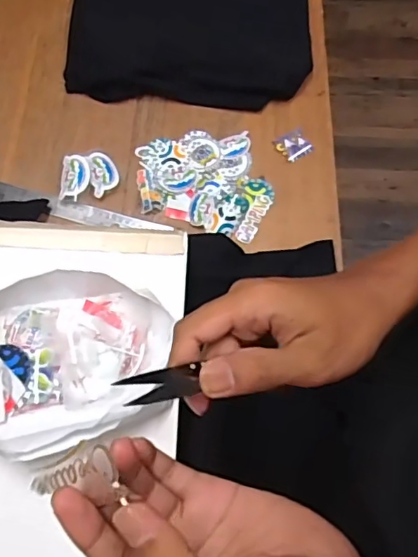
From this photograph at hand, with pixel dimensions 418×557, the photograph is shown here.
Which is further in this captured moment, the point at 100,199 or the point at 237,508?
the point at 100,199

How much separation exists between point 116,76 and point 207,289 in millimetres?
365

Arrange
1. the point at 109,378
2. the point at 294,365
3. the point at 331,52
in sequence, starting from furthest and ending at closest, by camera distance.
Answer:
the point at 331,52 → the point at 109,378 → the point at 294,365

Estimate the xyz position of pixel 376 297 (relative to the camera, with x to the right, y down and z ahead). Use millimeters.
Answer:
(99, 8, 323)

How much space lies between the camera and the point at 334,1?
176.4 centimetres

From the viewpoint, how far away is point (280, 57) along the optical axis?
2.631ft

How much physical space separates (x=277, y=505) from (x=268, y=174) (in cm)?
53.6

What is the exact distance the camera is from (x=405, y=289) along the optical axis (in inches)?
12.98

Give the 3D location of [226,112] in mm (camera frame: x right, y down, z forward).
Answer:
(27, -260, 791)

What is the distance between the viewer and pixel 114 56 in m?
0.763

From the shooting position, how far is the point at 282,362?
28.9 centimetres

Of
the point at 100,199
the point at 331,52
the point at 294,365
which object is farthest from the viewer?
the point at 331,52

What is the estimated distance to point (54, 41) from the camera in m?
0.843

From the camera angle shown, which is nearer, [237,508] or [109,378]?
[237,508]

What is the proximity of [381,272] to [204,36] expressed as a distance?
591 millimetres

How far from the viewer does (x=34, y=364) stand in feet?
1.723

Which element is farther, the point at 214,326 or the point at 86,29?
the point at 86,29

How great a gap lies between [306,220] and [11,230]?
1.311 ft

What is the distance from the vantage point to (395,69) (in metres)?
1.733

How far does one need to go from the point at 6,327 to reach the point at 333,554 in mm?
370

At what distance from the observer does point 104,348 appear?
534 mm

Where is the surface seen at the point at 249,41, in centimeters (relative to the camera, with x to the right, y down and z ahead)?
(6.4, -37.7, 79.6)

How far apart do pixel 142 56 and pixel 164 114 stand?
0.309ft
